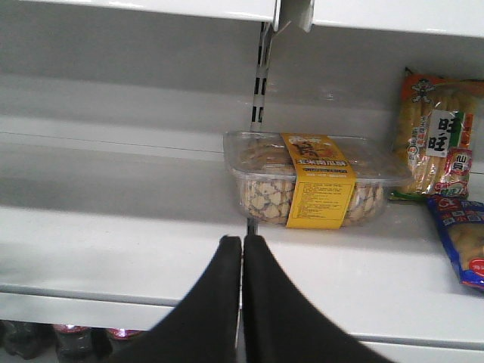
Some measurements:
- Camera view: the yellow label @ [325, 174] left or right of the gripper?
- Right.
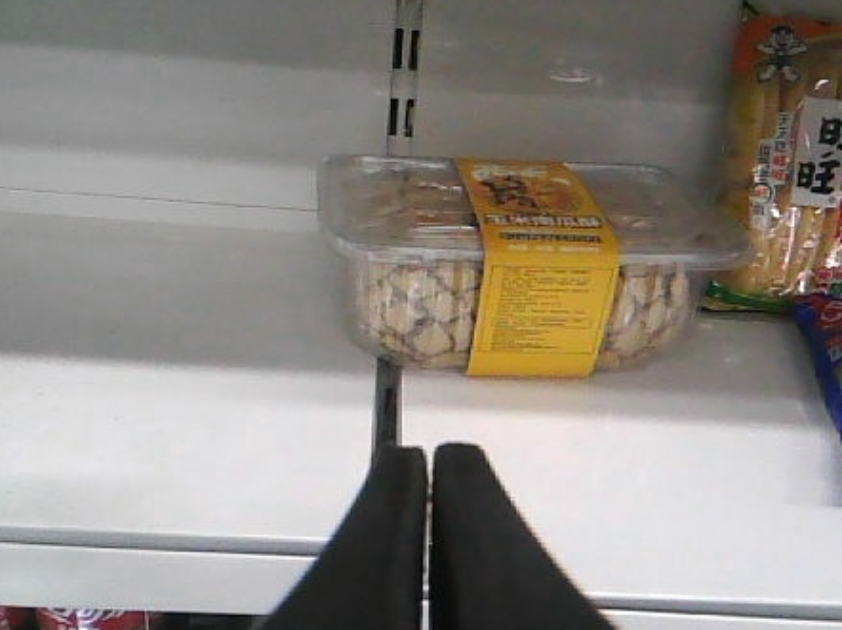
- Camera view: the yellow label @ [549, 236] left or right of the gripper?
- Right.
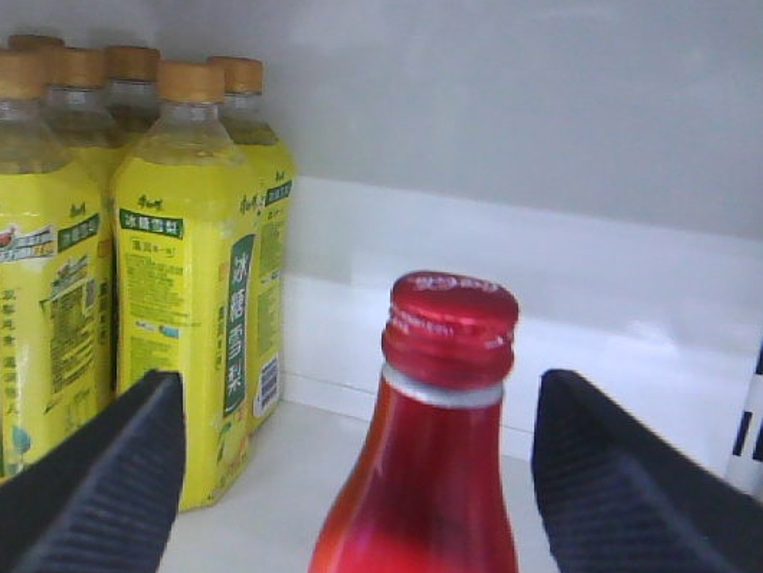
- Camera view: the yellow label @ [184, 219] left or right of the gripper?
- Left.
